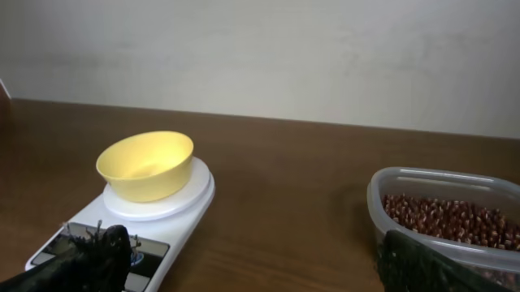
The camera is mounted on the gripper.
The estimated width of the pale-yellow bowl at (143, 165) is 11 cm.
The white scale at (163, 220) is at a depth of 32 cm.
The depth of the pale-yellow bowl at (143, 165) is 39 cm.
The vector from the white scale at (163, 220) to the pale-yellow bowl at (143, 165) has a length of 11 cm.
